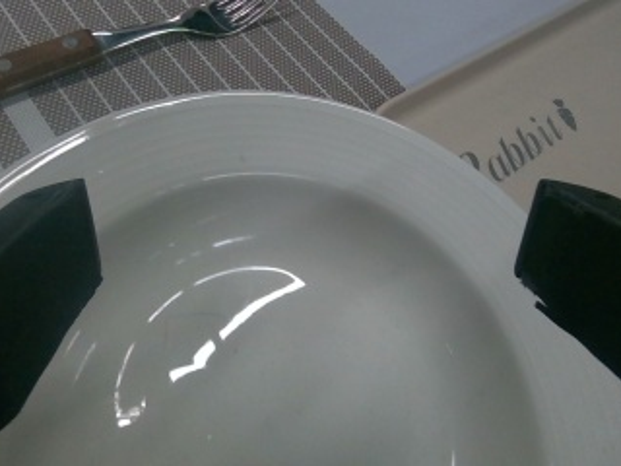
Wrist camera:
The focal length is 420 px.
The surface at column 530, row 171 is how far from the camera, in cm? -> 20.6 cm
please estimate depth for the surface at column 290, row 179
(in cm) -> 14.8 cm
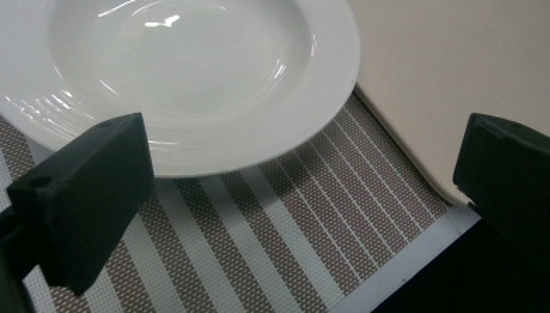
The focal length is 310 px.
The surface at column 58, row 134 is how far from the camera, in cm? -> 14.0 cm
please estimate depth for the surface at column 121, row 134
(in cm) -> 7.2 cm
